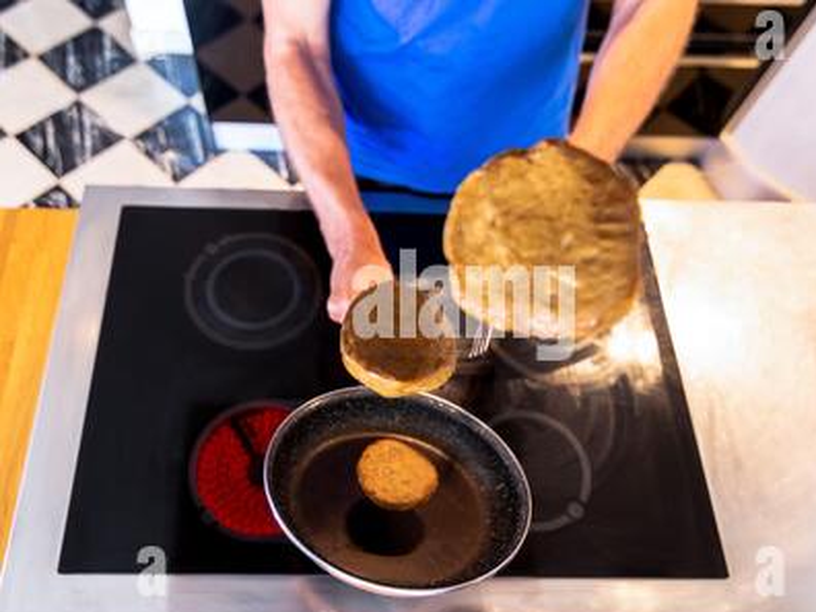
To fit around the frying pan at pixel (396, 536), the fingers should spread 24.0 centimetres.
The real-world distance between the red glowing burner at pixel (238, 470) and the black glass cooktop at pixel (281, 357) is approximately 13.5 centimetres.
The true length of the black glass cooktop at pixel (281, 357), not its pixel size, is 59.3 centimetres.
